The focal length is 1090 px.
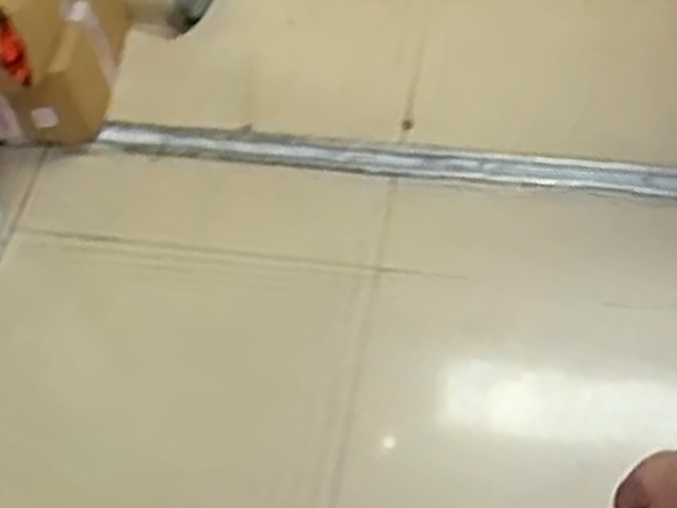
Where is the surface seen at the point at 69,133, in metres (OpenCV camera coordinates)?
(-0.445, -0.201, 1.789)

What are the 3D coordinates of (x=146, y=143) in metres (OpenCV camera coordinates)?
(-0.326, -0.189, 1.831)

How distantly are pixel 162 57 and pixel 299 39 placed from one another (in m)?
0.253

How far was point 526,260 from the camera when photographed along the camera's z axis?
166.8 centimetres

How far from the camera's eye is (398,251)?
168.1cm

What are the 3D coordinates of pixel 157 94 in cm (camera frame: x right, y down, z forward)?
(-33.0, -29.1, 196.1)

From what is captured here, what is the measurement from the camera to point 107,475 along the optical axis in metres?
1.633

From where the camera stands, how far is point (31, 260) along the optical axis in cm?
173.4

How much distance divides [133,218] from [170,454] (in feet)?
1.244

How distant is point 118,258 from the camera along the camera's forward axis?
5.633ft

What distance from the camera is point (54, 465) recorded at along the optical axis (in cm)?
163.6

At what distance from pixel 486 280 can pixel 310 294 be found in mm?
268

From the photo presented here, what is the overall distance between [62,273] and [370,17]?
735mm

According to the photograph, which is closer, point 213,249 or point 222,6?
point 213,249

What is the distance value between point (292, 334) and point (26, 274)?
43.9 cm

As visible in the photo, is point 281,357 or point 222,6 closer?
point 281,357

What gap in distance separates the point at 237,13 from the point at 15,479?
2.919ft

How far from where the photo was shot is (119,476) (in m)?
1.635

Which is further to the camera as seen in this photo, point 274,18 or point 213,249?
point 274,18

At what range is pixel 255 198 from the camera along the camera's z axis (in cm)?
174.3

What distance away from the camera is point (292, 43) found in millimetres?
1986
